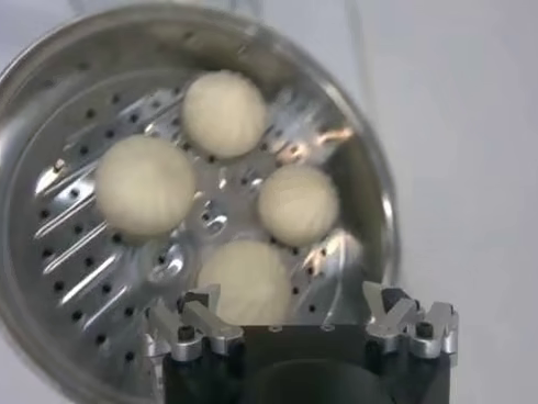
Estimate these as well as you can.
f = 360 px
Measured side to side, is the baozi larger than 10 cm?
Options: Yes | No
Answer:
No
What is the depth value of the baozi?
Options: 16.8 cm | 11.3 cm | 25.0 cm | 37.2 cm
Answer:
25.0 cm
